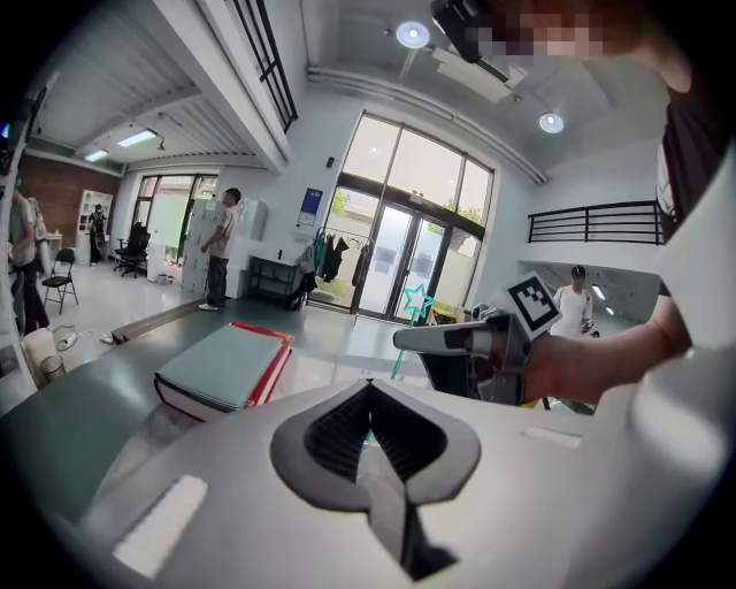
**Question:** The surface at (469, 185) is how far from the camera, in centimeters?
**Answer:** About 342 centimeters.

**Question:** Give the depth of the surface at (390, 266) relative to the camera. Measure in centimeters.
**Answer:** About 357 centimeters.

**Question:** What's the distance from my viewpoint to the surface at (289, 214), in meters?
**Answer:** About 2.82 meters.

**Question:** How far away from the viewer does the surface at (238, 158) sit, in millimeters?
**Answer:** About 2381 millimeters.

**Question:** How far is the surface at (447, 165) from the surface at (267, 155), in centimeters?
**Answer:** About 373 centimeters.

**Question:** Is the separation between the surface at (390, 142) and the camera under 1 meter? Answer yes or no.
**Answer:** No.

